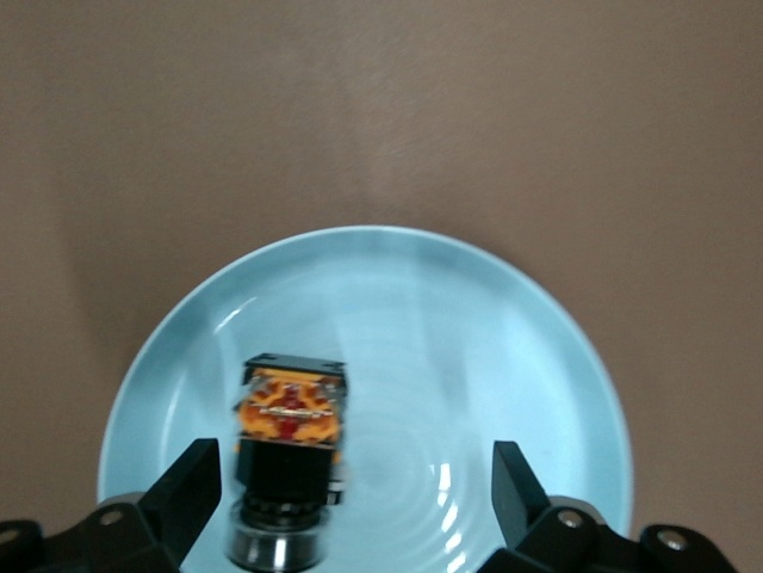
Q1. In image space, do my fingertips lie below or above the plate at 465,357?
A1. below

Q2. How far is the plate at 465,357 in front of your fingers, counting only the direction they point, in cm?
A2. 1.5 centimetres

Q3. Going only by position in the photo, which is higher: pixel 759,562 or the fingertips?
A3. the fingertips

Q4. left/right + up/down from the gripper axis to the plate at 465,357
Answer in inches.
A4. 1.6 inches to the right and 1.4 inches up

